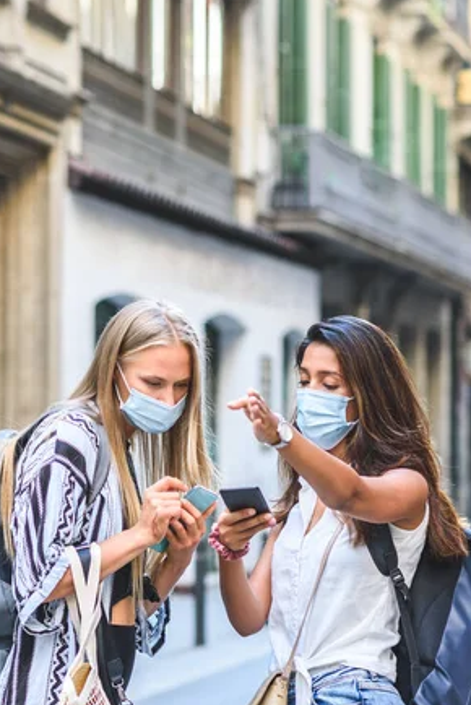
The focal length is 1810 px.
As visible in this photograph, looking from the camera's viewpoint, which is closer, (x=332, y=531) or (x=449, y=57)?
(x=332, y=531)

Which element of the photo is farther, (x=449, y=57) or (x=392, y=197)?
(x=449, y=57)

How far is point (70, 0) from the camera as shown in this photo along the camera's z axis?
16368mm

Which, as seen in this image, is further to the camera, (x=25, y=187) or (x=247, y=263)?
(x=247, y=263)

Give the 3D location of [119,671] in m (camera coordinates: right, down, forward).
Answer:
(-0.23, 0.62, 3.54)

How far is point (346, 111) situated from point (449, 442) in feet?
31.7

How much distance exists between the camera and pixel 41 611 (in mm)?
3453

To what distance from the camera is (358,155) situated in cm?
2418

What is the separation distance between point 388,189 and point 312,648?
22291 mm

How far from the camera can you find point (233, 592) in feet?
12.7

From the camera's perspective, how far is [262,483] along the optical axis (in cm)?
2254

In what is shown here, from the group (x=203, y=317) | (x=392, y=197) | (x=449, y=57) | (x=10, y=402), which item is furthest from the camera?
(x=449, y=57)

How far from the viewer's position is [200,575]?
13.3m

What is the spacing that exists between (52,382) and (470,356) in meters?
17.6

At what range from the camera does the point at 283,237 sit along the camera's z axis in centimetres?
2272

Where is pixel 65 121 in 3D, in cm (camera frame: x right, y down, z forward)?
(-151, -206, 1614)

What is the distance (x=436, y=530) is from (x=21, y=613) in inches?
35.6

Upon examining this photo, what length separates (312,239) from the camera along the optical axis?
23386mm

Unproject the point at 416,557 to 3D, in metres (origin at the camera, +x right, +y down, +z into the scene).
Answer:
(0.37, 0.43, 3.76)

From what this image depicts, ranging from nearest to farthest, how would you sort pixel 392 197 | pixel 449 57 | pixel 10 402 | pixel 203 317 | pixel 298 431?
pixel 298 431 → pixel 10 402 → pixel 203 317 → pixel 392 197 → pixel 449 57

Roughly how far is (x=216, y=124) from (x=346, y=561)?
17.8 meters

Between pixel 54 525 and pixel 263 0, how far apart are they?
784 inches

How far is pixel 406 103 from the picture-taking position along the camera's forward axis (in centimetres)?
3029
